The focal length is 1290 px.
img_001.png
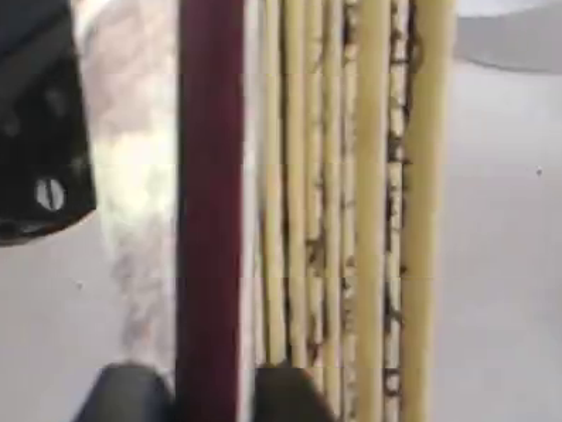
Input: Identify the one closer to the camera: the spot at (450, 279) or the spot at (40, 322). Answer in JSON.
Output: {"answer": "spot at (450, 279)"}
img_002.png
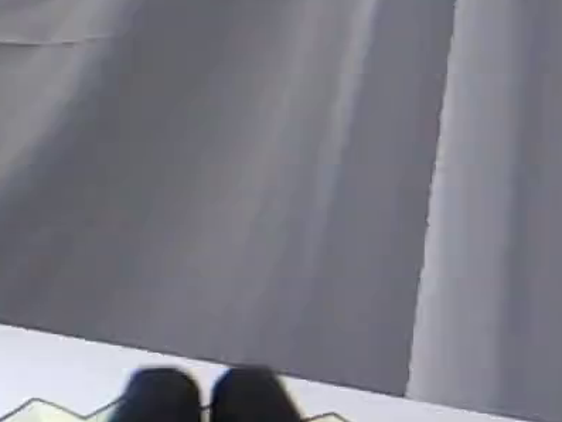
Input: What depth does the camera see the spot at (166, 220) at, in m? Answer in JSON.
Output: {"answer_m": 1.516}
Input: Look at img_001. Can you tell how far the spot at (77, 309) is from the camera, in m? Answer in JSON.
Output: {"answer_m": 0.422}
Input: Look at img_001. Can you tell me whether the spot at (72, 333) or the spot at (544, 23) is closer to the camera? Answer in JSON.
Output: {"answer": "spot at (544, 23)"}
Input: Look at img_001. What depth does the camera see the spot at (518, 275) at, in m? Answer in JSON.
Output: {"answer_m": 0.320}
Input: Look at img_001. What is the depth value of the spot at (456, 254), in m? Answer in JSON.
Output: {"answer_m": 0.333}
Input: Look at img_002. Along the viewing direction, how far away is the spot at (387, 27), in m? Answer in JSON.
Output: {"answer_m": 1.402}
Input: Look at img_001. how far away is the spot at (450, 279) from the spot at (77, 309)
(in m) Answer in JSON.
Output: {"answer_m": 0.143}
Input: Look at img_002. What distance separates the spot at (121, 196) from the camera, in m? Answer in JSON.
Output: {"answer_m": 1.527}
